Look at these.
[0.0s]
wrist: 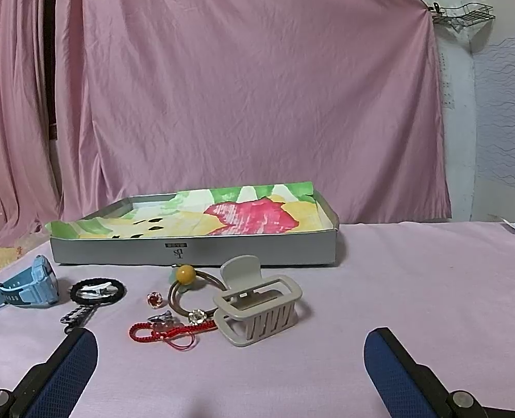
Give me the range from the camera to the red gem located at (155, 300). About 25.2 cm
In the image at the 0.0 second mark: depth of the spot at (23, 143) About 125.7 cm
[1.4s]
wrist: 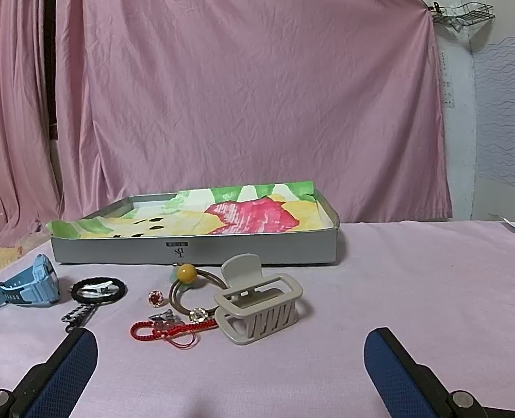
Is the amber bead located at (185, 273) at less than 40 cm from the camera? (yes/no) Yes
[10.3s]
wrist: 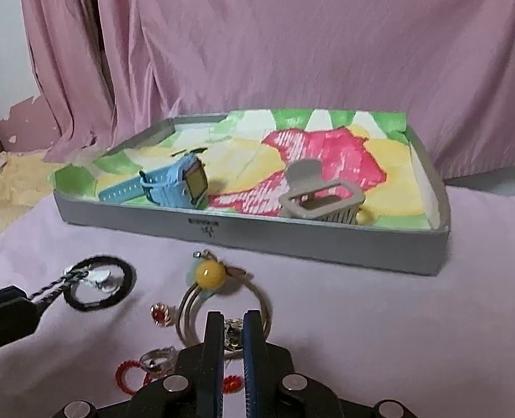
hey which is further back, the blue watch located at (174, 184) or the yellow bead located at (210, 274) The blue watch
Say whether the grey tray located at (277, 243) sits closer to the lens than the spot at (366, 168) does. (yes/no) Yes
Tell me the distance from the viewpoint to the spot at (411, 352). About 14.3 cm
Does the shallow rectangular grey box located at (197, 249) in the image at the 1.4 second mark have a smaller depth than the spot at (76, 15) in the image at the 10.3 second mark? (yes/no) Yes
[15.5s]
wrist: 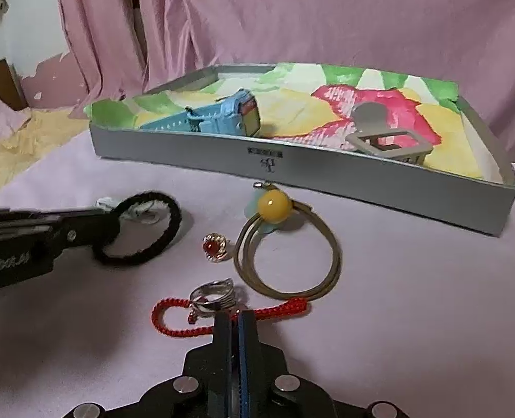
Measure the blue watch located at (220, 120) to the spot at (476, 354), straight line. About 22.1 cm
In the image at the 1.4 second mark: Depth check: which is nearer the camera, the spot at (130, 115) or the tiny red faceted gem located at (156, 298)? The tiny red faceted gem located at (156, 298)
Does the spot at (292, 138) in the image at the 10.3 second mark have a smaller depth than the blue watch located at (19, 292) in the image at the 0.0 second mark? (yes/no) No
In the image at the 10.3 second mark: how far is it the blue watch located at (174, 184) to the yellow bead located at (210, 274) About 9.8 cm
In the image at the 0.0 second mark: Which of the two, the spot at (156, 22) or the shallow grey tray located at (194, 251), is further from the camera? The spot at (156, 22)
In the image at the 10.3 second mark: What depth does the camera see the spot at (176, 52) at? About 93.4 cm
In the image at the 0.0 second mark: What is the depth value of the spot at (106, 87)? About 105.9 cm
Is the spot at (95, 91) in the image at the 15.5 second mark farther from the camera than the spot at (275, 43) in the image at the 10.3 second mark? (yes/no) Yes
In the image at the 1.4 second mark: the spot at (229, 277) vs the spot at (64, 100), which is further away The spot at (64, 100)
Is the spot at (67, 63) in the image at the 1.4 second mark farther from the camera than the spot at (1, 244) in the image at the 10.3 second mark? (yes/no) Yes
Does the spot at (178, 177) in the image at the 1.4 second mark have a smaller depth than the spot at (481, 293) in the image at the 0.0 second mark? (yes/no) No
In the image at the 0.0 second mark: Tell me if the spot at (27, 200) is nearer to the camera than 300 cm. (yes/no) Yes
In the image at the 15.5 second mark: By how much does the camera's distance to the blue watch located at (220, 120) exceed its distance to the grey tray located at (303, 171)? About 3.7 cm
